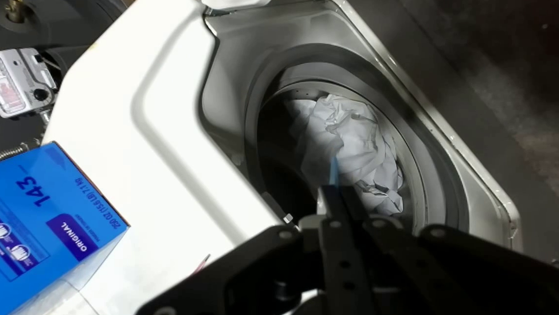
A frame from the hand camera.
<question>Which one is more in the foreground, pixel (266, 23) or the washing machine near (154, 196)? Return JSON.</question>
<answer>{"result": "washing machine near (154, 196)"}</answer>
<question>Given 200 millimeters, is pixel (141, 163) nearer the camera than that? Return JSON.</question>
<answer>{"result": false}</answer>
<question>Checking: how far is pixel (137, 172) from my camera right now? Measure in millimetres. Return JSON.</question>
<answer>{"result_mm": 427}</answer>
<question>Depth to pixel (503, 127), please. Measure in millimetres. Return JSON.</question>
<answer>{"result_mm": 1067}</answer>
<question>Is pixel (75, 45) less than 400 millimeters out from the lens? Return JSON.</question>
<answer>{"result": false}</answer>
